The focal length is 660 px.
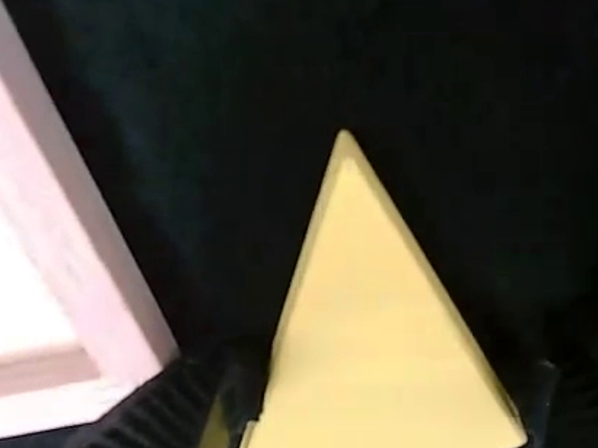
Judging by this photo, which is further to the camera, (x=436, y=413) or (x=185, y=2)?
(x=436, y=413)

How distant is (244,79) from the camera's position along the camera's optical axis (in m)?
0.089

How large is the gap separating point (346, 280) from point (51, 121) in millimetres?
48

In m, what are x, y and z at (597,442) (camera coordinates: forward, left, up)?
(0.089, -0.042, -0.031)

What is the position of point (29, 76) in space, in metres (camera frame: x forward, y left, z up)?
(0.087, 0.034, 0.019)

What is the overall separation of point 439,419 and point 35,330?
0.073m

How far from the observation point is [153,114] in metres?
0.092

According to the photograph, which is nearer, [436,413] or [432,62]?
[432,62]

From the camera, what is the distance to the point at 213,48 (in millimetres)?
87

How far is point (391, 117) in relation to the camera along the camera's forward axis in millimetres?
91

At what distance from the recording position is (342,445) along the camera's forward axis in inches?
4.91

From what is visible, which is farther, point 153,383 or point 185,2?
point 153,383

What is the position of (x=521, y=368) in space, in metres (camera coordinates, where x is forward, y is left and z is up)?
(0.111, -0.038, -0.025)

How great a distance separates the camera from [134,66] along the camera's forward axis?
0.088 m

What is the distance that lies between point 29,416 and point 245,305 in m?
0.043

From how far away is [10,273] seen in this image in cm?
10.5

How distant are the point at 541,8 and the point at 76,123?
0.206 feet

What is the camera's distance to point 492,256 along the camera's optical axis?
0.103m

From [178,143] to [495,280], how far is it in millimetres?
54

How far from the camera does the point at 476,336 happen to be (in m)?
0.113

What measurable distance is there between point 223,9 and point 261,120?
0.015 m
